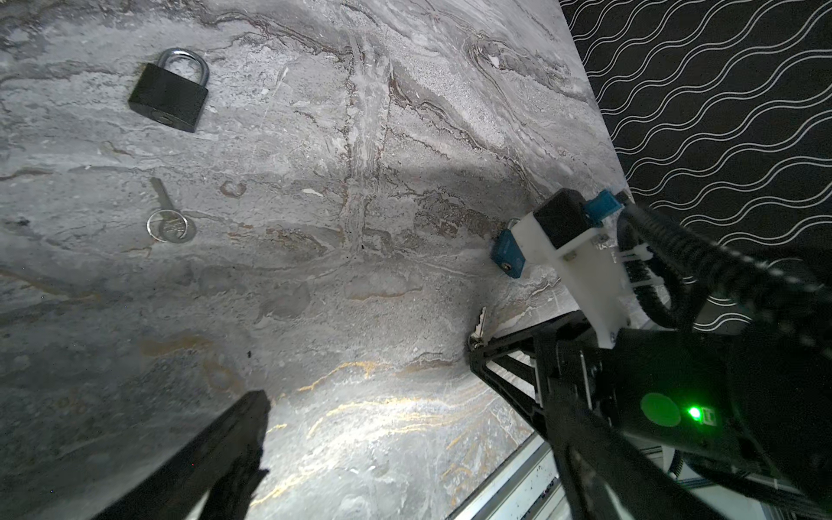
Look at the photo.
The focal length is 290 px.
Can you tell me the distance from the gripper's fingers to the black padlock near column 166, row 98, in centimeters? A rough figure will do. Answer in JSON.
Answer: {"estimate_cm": 21}
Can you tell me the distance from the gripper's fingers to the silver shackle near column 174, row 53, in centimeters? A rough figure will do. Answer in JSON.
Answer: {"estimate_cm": 25}
